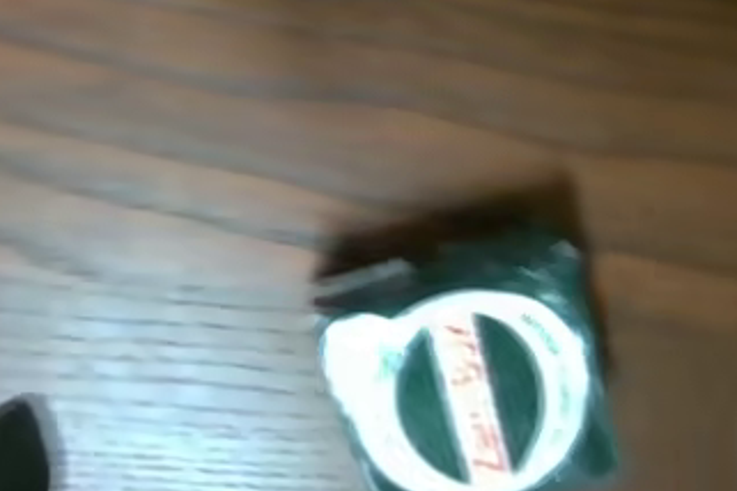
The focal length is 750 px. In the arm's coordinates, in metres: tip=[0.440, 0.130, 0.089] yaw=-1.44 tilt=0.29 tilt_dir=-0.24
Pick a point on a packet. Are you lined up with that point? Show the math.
Packet: at (462, 372)
Going straight down, the gripper lands at: (342, 256)
Offset right in the picture ~ 0.027 m
Offset up in the picture ~ -0.023 m
Picture right, in the arm's axes = (cos(yaw), sin(yaw)) = (cos(-1.44), sin(-1.44)) = (0.130, -0.991)
Picture up, in the arm's axes = (-sin(yaw), cos(yaw)) = (0.991, 0.130)
Move = offset right * picture right + offset up * picture up = 0.027 * (0.130, -0.991) + (-0.023) * (0.991, 0.130) = (-0.019, -0.030) m
New position = tip + move = (0.440, 0.130) + (-0.019, -0.030) = (0.421, 0.100) m
Length of the move = sqrt((-0.019)**2 + (-0.030)**2) = 0.036 m
Lined up (within 0.02 m)? 0.036 >= 0.02, so no
